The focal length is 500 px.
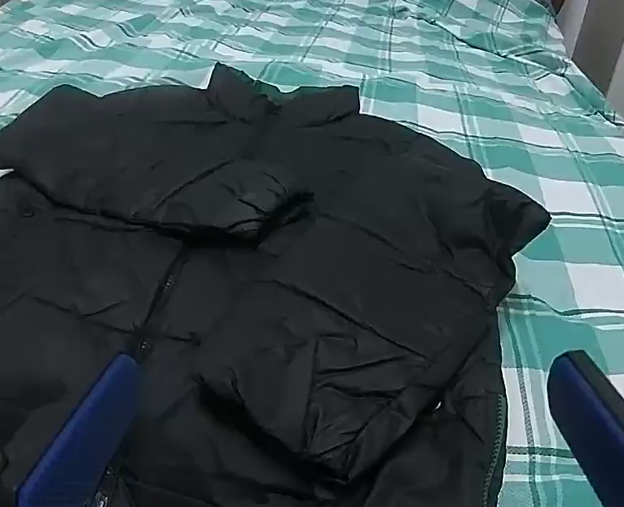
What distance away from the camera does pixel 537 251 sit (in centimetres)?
52.5

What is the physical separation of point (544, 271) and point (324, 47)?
0.713 m

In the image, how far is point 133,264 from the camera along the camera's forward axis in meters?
0.376

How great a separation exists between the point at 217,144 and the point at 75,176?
6.95 inches

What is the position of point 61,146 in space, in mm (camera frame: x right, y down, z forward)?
(-278, -111, 488)

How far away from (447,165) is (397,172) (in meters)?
0.150

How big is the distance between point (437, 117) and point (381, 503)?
630mm

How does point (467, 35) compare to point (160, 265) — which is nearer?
point (160, 265)

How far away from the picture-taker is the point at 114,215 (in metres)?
0.425

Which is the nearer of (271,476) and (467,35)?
(271,476)

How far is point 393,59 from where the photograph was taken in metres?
0.983

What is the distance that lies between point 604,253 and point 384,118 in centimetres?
34.5

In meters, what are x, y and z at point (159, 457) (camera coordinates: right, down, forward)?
(-0.093, 0.125, 0.275)

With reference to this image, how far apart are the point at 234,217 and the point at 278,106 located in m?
0.298

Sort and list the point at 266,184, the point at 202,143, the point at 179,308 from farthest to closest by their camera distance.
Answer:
the point at 202,143, the point at 266,184, the point at 179,308

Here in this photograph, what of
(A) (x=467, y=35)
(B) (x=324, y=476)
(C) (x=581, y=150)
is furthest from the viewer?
(A) (x=467, y=35)

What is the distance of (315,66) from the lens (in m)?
0.874

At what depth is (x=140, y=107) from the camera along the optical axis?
608mm

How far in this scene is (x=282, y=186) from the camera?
0.439 metres

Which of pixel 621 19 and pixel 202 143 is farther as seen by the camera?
pixel 621 19

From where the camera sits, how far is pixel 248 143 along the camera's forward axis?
58.3cm

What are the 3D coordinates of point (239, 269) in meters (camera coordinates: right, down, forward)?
(-0.056, 0.013, 0.385)

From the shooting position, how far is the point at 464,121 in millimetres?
761
